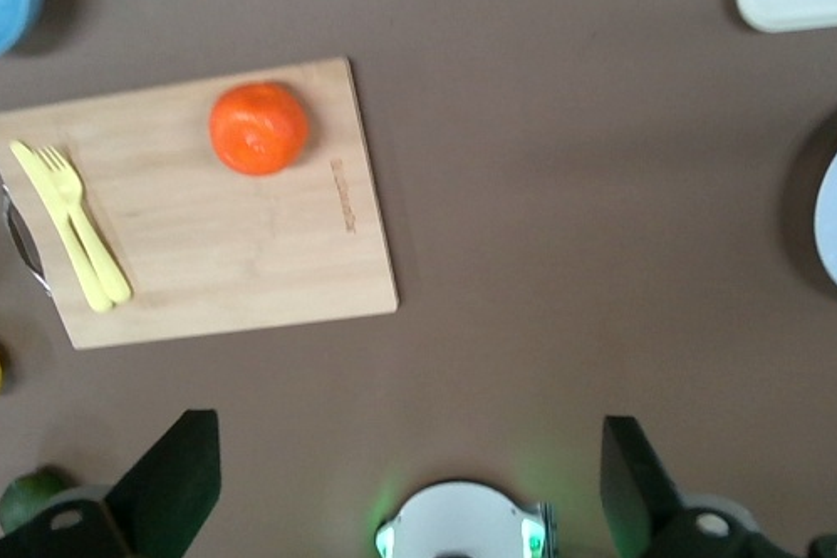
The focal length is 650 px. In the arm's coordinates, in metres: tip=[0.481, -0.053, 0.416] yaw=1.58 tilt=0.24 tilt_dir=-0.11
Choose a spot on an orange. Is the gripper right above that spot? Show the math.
Orange: at (259, 128)
Spot straight below the gripper: (454, 121)
Error right in the image ≈ -0.147 m
Error up in the image ≈ 0.012 m
Image right, in the arm's axes = (cos(yaw), sin(yaw)) = (cos(1.58), sin(1.58)) = (-0.009, 1.000)
Image up, in the arm's axes = (-sin(yaw), cos(yaw)) = (-1.000, -0.009)
Move = error right × image right + error up × image up = -0.147 × (-0.009, 1.000) + 0.012 × (-1.000, -0.009) = (-0.011, -0.147) m
Target = tip + move = (0.481, -0.053) + (-0.011, -0.147) = (0.470, -0.200) m
Distance to move = √((-0.011)² + (-0.147)²) = 0.147 m
Lined up (within 0.02 m)? 0.147 ≥ 0.02, so no
